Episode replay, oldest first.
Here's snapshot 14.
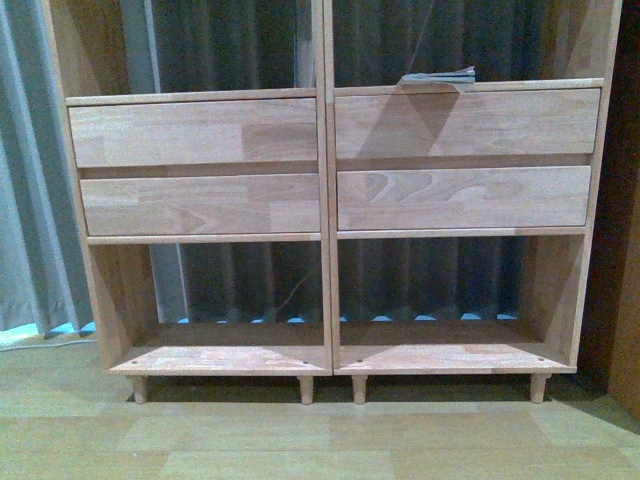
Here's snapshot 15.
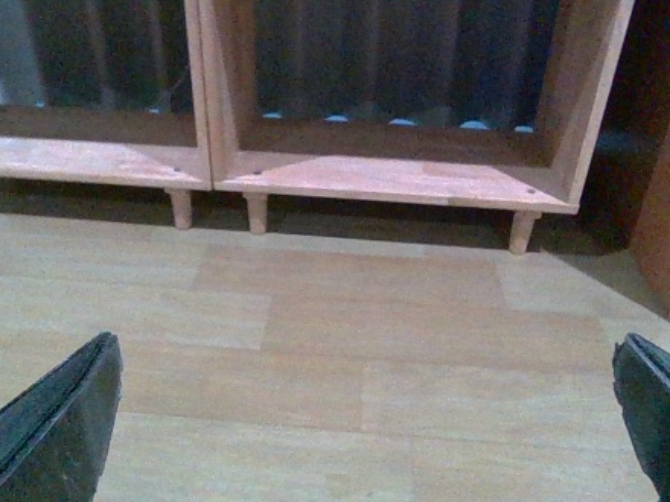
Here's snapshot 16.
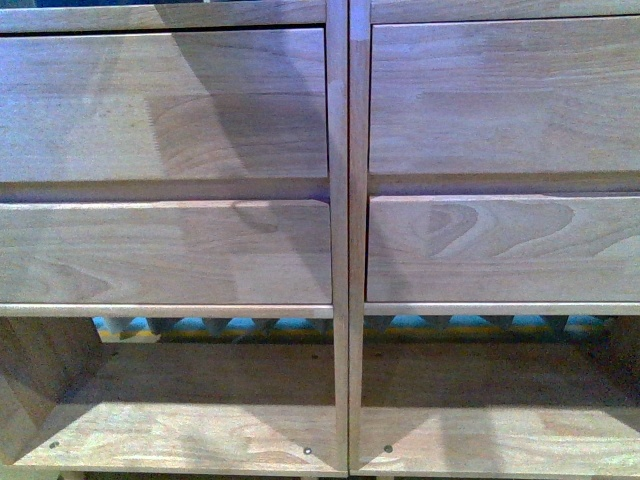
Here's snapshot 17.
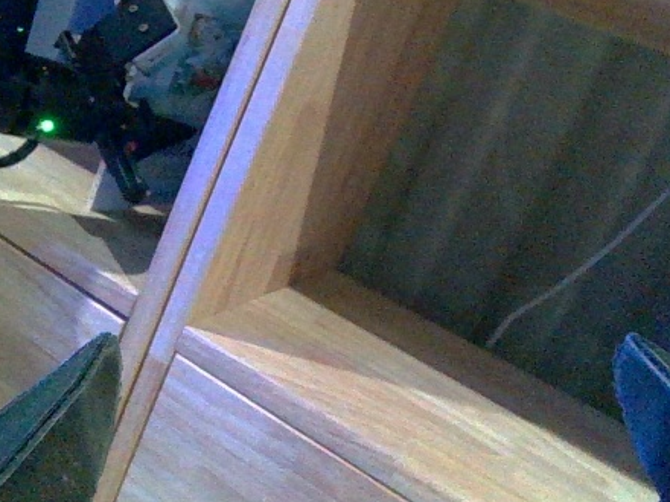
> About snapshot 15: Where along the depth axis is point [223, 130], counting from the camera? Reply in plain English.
About 97.6 cm.
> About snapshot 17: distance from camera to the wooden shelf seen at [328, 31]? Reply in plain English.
The camera is 37.1 cm from the wooden shelf seen at [328, 31].
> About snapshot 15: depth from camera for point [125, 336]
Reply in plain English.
Approximately 87.6 cm.
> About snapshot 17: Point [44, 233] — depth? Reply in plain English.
It's 43.4 cm away.
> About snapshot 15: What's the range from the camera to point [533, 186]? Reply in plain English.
It's about 104.5 cm away.
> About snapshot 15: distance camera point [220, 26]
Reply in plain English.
I'd estimate 87.7 cm.
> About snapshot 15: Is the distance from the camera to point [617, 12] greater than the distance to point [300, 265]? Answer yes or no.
No
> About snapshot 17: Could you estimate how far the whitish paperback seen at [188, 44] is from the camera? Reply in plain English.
Roughly 44.4 cm.
